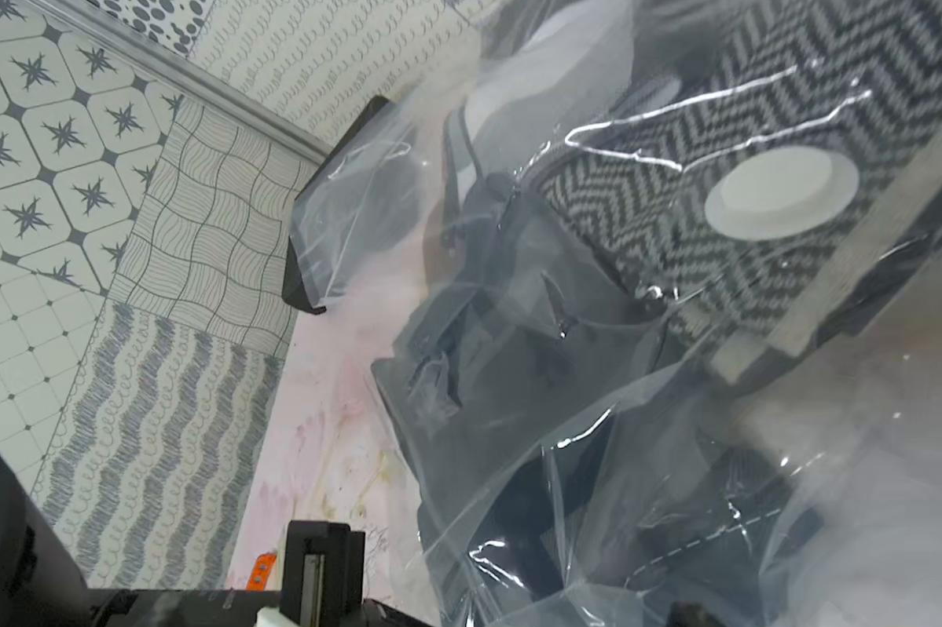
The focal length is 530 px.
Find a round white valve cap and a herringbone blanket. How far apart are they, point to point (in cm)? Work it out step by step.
Round white valve cap: pixel (783, 198), depth ≈ 23.4 cm
Herringbone blanket: pixel (775, 92), depth ≈ 25.2 cm
Gap across the image ≈ 5.2 cm
Depth gap = 25.2 - 23.4 = 1.8 cm
Distance = √(gap across the image² + depth gap²) = √(5.2² + 1.8²) = 5.5 cm
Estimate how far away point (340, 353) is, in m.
0.664
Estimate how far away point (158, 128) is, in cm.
77.4
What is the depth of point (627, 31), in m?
0.362
